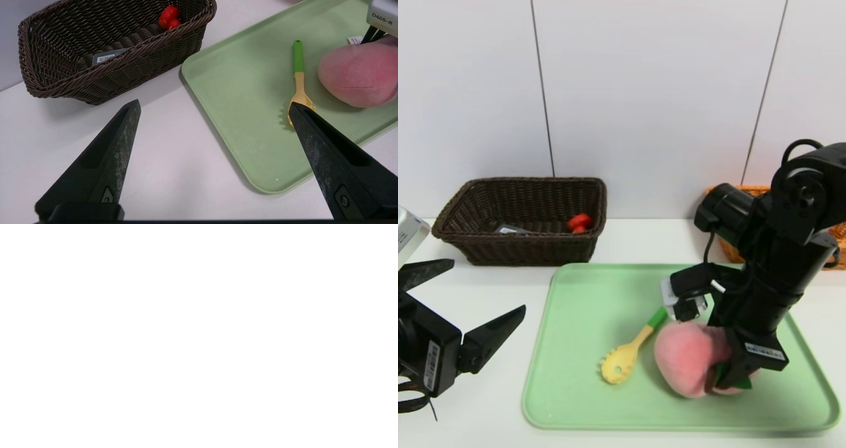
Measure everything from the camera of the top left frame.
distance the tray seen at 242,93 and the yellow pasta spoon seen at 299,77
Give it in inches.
3.5 in

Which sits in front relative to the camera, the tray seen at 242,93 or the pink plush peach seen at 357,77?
the pink plush peach

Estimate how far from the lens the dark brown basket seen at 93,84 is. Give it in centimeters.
29.7 cm

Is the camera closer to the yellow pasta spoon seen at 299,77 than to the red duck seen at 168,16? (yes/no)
yes

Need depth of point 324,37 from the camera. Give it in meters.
0.355 m

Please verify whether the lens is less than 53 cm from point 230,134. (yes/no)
yes

